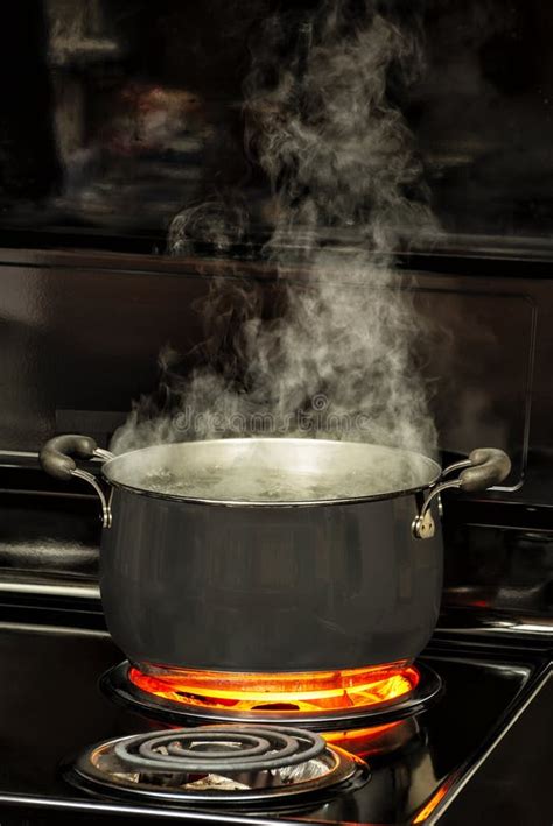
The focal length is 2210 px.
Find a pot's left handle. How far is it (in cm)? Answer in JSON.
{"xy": [68, 465], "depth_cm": 167.7}
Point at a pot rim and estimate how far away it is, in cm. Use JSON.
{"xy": [277, 505], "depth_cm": 154.9}
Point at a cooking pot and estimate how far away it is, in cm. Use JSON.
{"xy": [272, 551], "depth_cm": 156.2}
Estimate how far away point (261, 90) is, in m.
1.786
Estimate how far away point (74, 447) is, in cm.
171.7
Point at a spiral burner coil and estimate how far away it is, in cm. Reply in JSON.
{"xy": [216, 767], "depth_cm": 145.1}
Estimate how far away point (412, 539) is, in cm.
160.1
